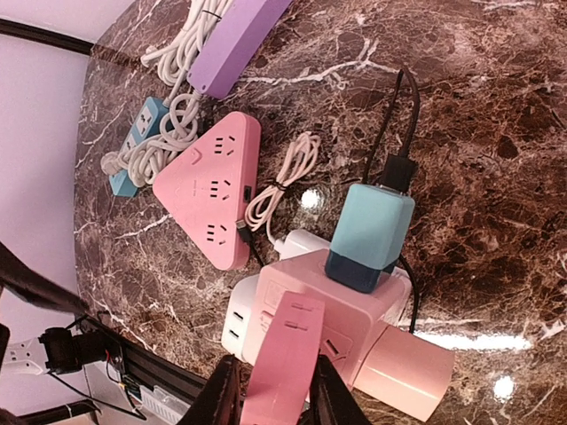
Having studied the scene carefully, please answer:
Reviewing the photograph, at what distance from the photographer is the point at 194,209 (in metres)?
0.29

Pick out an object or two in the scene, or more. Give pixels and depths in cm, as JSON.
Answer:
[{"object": "teal charger", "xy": [366, 235], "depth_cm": 12.9}, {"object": "plug", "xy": [283, 355], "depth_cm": 8.5}, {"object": "pink cube socket", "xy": [363, 319], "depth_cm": 11.3}, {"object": "pink triangular strip", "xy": [208, 186], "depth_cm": 28.5}, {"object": "bench", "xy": [460, 106], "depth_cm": 19.2}]

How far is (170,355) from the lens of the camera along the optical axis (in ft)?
1.25

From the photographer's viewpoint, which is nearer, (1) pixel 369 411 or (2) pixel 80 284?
(1) pixel 369 411

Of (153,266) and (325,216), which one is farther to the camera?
(153,266)

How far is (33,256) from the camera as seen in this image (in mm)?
554

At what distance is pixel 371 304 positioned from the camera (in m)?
0.12

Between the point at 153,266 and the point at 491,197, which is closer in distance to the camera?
the point at 491,197

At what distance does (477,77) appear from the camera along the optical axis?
182 mm

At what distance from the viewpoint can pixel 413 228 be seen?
0.21 meters

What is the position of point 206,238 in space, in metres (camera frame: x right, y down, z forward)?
(-0.074, 0.025, 0.286)

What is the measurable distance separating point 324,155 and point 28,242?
714 millimetres

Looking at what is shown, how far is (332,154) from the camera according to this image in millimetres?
252

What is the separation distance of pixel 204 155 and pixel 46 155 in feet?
1.98

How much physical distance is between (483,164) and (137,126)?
406mm

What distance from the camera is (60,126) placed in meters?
0.62

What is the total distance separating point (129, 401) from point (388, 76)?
2.150 ft

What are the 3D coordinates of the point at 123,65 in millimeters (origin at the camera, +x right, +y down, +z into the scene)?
(-313, -291, 494)
